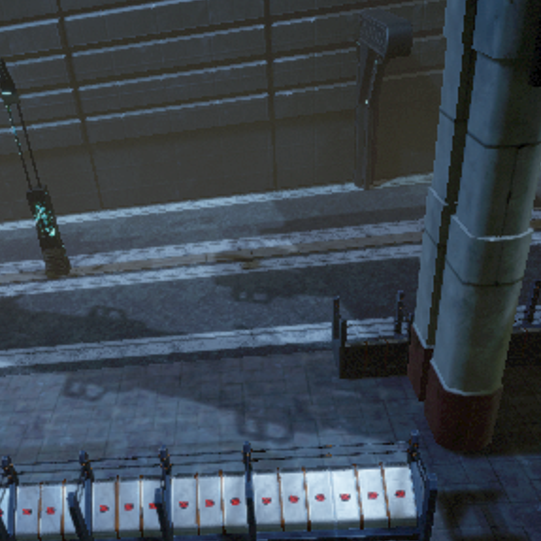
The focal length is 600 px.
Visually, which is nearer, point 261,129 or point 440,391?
point 440,391

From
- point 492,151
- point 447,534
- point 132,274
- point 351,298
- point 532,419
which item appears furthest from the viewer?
point 132,274

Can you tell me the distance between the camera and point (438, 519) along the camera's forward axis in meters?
8.64

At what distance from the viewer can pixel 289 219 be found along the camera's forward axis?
62.3 feet

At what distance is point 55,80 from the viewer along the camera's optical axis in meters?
19.0

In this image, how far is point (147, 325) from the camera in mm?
13918

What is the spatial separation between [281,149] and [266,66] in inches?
101

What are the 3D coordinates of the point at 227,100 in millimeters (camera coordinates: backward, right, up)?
(-19786, -1503, 5084)

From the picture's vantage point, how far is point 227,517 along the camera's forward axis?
27.0ft

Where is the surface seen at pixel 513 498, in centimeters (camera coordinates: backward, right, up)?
(-898, 346, -335)

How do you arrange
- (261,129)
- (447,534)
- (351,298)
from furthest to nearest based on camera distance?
(261,129) → (351,298) → (447,534)

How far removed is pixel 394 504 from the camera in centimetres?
836

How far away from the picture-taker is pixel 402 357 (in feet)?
38.1

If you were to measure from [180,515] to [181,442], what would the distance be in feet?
6.90

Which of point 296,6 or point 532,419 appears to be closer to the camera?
point 532,419

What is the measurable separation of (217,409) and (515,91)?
6.73 meters

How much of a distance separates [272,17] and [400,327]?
11.1 m

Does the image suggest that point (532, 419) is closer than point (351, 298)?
Yes

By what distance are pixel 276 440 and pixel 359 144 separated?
40.9 ft

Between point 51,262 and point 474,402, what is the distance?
11.7m

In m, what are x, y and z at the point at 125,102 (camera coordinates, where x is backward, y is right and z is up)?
(-19.47, -4.66, 5.12)

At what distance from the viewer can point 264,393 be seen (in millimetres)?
11419

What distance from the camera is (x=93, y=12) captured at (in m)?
18.5
